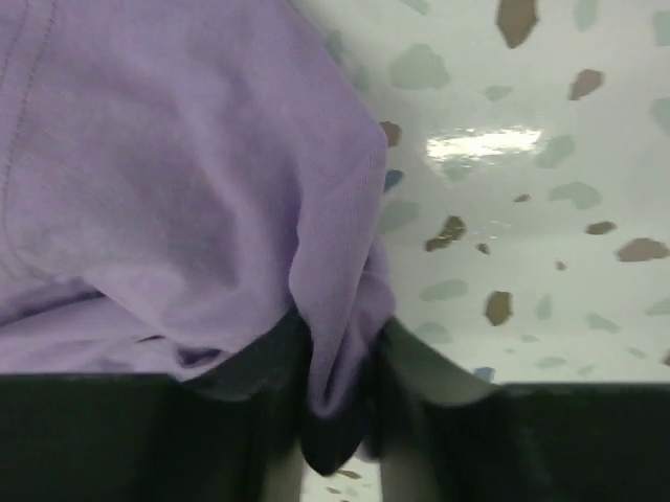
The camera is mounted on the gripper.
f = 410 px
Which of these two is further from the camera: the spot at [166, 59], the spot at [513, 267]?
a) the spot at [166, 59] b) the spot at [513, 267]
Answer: b
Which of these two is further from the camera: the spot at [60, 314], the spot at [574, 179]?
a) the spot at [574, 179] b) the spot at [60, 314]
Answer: b
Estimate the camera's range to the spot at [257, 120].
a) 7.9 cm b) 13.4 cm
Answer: b
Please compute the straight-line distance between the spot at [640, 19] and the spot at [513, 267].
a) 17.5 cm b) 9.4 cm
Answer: b
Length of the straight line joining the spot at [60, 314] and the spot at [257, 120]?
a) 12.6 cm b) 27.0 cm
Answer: a
